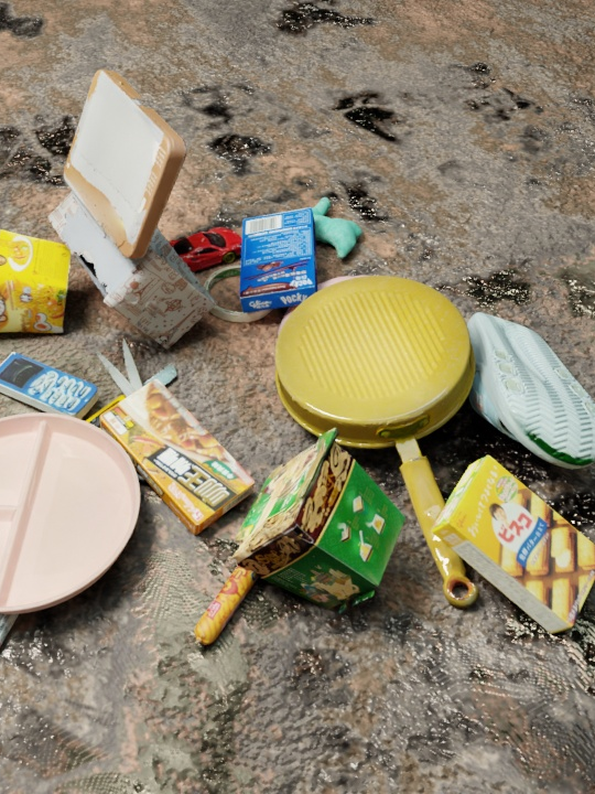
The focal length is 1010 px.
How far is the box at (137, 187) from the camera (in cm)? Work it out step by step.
Endpoints: (80, 115), (212, 307)
True size ≈ 24.8 cm
Size in the image = √((212 - 80)² + (307 - 115)²) = 233 px
Distance = focal length × true size / size in the image = 1010 × 24.8 / 233 = 107.5 cm
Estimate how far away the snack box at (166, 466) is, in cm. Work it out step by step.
Endpoints: (123, 396), (224, 514)
True size ≈ 15.2 cm
Size in the image = √((224 - 123)² + (514 - 396)²) = 155 px
Distance = focal length × true size / size in the image = 1010 × 15.2 / 155 = 99.0 cm
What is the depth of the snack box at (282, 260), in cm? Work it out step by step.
Endpoints: (279, 212), (279, 308)
True size ≈ 11.1 cm
Size in the image = 308 - 212 = 96 px
Distance = focal length × true size / size in the image = 1010 × 11.1 / 96 = 116.8 cm
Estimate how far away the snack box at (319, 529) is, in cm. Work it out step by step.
Endpoints: (333, 428), (260, 576)
True size ≈ 14.5 cm
Size in the image = √((333 - 260)² + (576 - 428)²) = 165 px
Distance = focal length × true size / size in the image = 1010 × 14.5 / 165 = 88.8 cm
